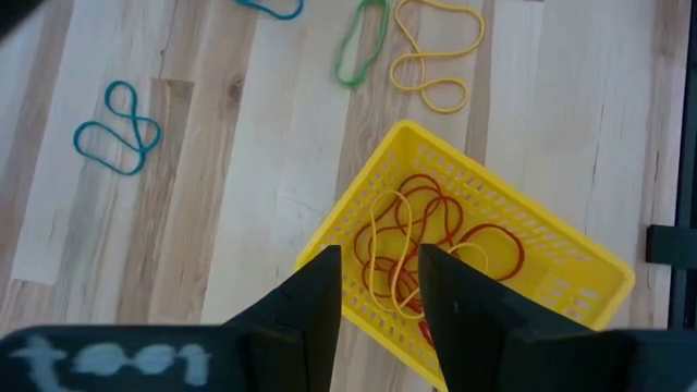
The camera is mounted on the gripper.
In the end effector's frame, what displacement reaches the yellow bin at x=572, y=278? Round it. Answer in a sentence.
Head 13 centimetres right, 7 centimetres down and 9 centimetres forward.

